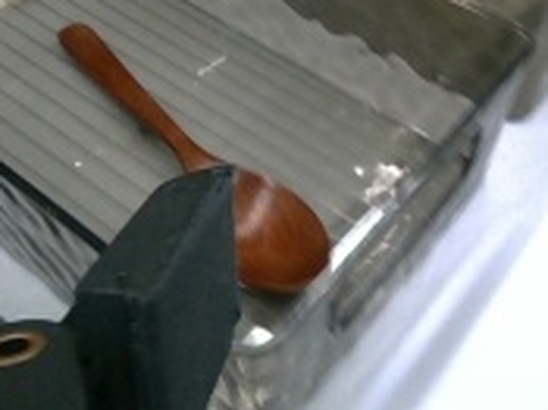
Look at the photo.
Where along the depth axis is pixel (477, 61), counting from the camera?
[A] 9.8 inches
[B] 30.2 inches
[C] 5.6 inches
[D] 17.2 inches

A

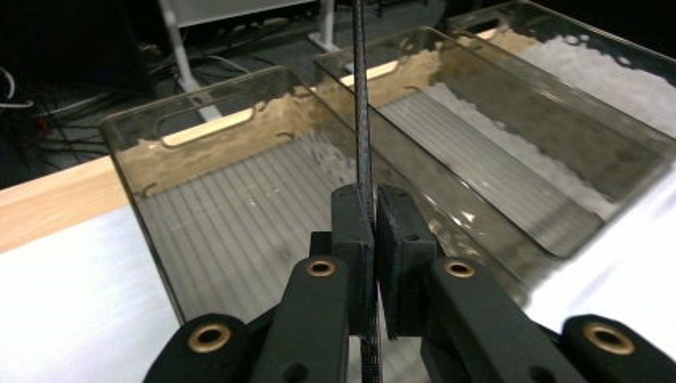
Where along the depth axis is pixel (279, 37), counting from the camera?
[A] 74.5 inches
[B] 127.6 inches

A

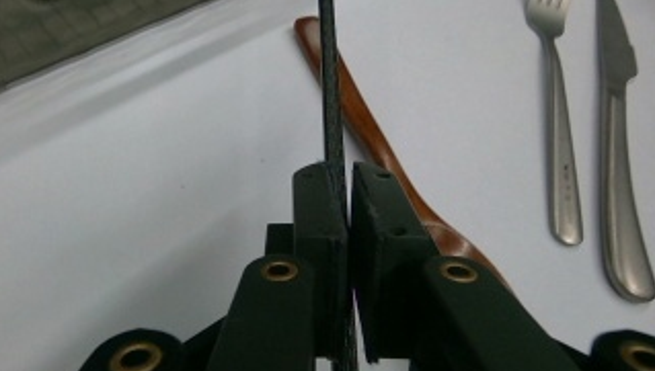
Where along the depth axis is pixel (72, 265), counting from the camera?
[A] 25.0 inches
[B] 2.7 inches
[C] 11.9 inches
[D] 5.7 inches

D

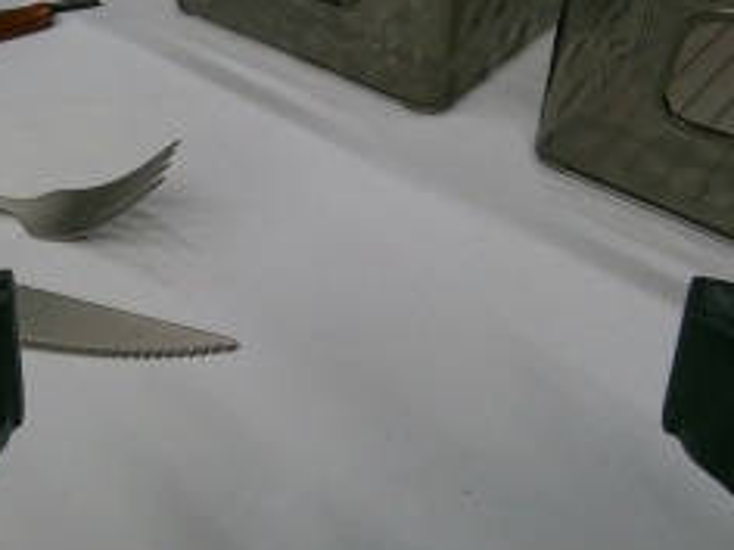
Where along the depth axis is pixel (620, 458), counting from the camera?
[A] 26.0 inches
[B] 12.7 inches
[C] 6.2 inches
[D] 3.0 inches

C

